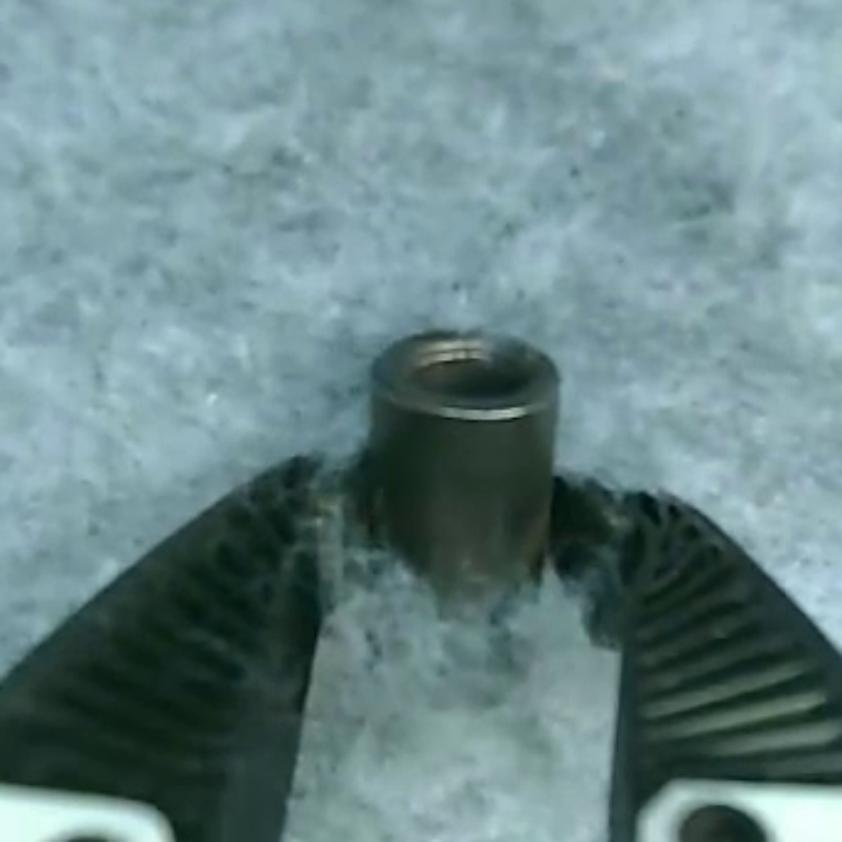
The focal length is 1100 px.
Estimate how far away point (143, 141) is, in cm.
10.0
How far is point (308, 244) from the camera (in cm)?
10.4
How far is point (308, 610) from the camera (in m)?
0.100
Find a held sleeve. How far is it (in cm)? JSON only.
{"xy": [462, 445], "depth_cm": 10.0}
